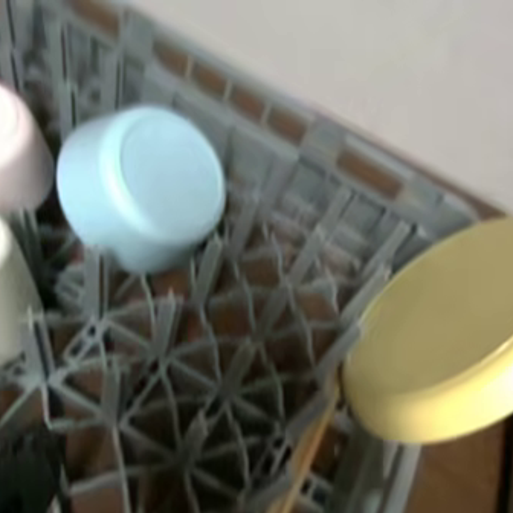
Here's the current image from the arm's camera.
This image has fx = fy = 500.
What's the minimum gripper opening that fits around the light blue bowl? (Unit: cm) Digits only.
11

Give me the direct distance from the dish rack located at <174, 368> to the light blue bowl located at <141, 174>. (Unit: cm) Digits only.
13

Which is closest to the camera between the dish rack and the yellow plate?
yellow plate

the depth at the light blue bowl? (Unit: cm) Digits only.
32

